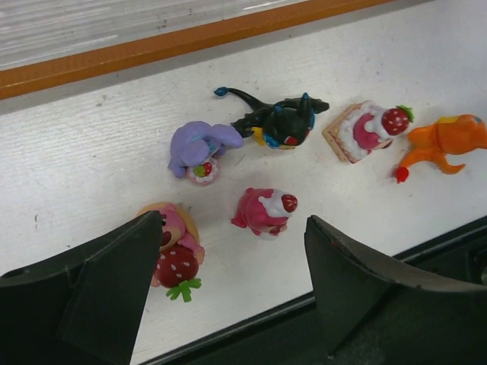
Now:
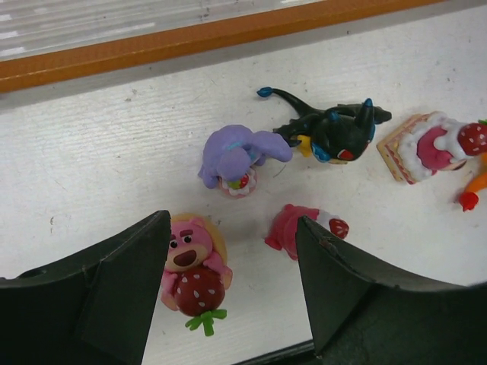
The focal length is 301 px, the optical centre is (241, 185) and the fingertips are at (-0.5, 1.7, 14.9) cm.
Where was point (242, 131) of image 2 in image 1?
[202, 126]
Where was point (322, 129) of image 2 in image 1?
[270, 121]
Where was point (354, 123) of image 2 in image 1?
[296, 114]
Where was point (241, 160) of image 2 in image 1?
[201, 150]
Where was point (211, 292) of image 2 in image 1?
[187, 264]
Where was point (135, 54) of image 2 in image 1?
[103, 64]
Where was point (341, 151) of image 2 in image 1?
[287, 138]
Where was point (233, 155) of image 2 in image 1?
[194, 146]
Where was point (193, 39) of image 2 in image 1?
[154, 49]
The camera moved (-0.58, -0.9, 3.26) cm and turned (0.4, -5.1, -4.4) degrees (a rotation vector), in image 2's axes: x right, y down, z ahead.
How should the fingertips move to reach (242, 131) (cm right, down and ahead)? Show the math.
In image 1: (202, 126)
Lens distortion: small
With the camera's turn undone = (202, 126) rotated by (-0.4, 5.1, 4.4) degrees = (234, 127)
Parallax in x = 234 - 242 = -8 px, too small to triangulate
Depth: about 17.1 cm
Right of the camera = (x - centre x) * depth / focal length = (242 - 241) * 17.1 / 301 = 0.1 cm
Down from the camera = (y - centre y) * depth / focal length = (131 - 185) * 17.1 / 301 = -3.1 cm
Offset = (right, down, depth) - fingertips = (0.1, -3.1, 17.1) - (-0.5, 1.7, 14.9) = (0.6, -4.8, 2.2) cm
Would closing now pinch that exact spot? no
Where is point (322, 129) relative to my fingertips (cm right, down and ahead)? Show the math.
In image 1: (270, 121)
Lens distortion: small
With the camera's turn undone = (270, 121) rotated by (-0.4, 5.1, 4.4) degrees = (302, 126)
Parallax in x = 302 - 322 = -20 px
Pixels from centre = 302 - 241 = 61 px
Depth = (focal length * move right - pixels from centre * move ahead) / parallax = (301 * (-0.58) - 61 * 3.26) / (-20) = (-174.58 - 198.86) / (-20) = -373.44 / (-20) = 18.7 cm
Right of the camera = (x - centre x) * depth / focal length = (322 - 241) * 18.7 / 301 = 5.0 cm
Down from the camera = (y - centre y) * depth / focal length = (129 - 185) * 18.7 / 301 = -3.5 cm
Offset = (right, down, depth) - fingertips = (5.0, -3.5, 18.7) - (-0.5, 1.7, 14.9) = (5.5, -5.2, 3.8) cm
Would closing now pinch that exact spot? no
